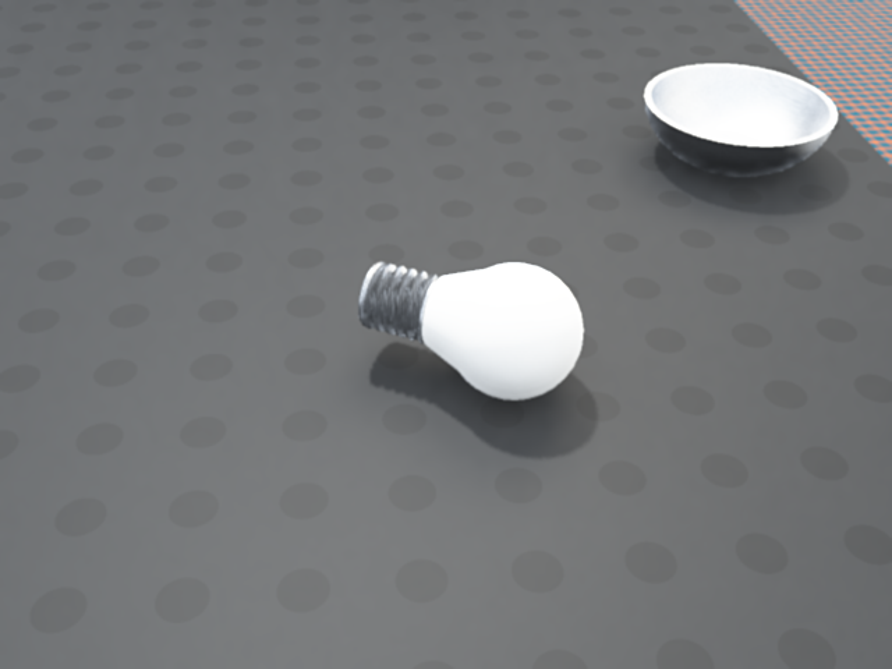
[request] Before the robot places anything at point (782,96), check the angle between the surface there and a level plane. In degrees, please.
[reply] 67
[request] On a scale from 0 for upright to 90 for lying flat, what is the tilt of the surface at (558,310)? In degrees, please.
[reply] 46
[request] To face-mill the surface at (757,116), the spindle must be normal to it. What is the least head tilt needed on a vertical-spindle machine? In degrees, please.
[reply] 43
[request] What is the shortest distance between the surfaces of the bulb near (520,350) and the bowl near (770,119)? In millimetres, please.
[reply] 144
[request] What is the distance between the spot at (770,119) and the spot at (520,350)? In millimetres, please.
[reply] 266
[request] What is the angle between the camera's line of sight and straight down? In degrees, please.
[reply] 52
